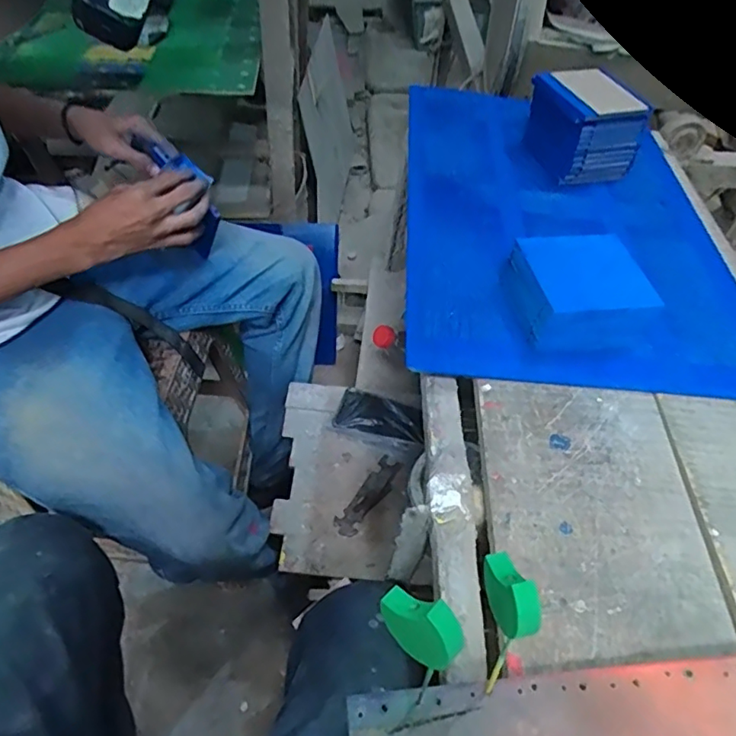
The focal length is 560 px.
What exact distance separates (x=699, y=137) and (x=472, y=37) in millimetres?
607

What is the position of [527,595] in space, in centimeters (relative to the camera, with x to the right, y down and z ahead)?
(7.8, 11.1, 27.4)

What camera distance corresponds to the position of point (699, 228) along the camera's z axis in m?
0.746

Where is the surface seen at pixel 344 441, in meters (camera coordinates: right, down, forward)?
(-0.036, 0.114, 0.870)

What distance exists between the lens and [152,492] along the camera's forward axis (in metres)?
0.566

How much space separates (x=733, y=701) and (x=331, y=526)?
515mm

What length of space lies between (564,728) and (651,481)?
0.227 meters

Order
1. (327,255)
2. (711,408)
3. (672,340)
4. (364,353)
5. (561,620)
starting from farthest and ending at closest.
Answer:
(327,255), (364,353), (672,340), (711,408), (561,620)

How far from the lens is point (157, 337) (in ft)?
2.417

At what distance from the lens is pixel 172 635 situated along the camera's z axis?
95.9 cm

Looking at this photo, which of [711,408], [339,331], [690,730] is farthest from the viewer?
[339,331]

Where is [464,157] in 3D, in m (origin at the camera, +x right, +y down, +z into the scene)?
(0.140, -0.305, 0.812)

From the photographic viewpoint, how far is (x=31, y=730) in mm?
394

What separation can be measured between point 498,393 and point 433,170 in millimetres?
378

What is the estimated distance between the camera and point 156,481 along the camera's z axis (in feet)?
1.882

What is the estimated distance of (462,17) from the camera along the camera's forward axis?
145.4 cm

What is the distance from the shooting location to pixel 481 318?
58.9 cm

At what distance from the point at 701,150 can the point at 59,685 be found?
1.280 meters

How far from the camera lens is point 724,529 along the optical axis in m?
0.461

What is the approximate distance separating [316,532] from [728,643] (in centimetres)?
50.4

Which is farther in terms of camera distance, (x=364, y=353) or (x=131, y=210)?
(x=364, y=353)

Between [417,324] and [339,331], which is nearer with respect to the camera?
[417,324]

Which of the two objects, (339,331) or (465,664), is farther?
(339,331)
